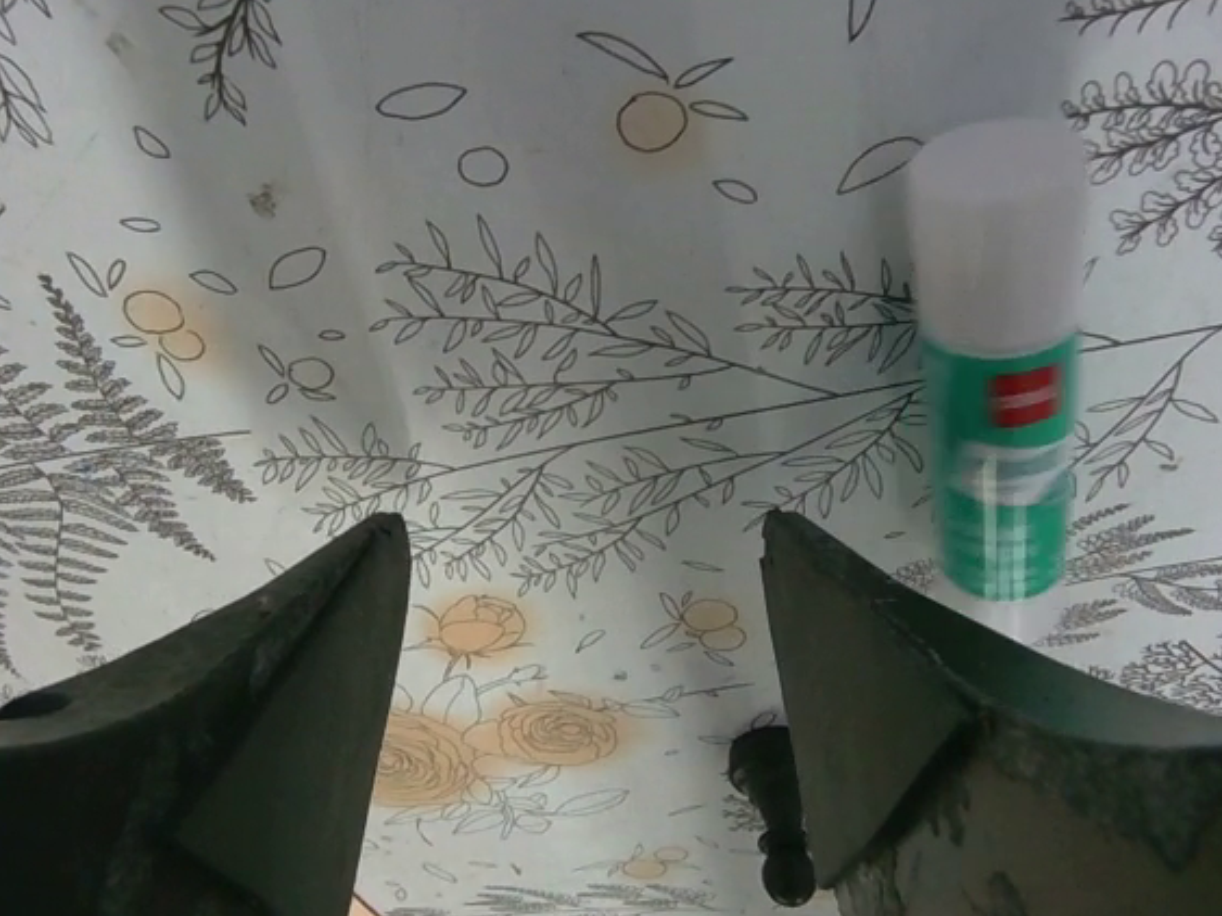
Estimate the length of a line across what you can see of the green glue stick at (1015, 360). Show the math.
Actual size ≈ 2.1 cm
Edges: (923, 360), (1075, 360)
Size in the image = 1075 − 923 = 152 px
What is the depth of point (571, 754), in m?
0.21
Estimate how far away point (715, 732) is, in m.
0.20
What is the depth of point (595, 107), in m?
0.12
